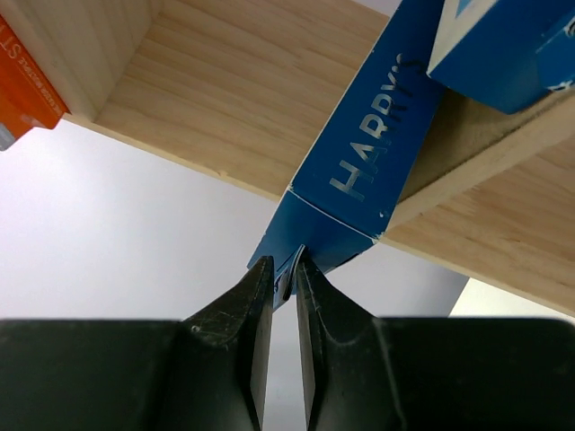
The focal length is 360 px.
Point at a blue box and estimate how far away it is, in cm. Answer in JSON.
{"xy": [338, 202], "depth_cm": 13.1}
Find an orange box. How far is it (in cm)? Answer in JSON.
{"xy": [30, 103], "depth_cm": 20.5}
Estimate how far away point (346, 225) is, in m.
0.132
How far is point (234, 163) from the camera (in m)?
0.252
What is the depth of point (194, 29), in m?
0.274
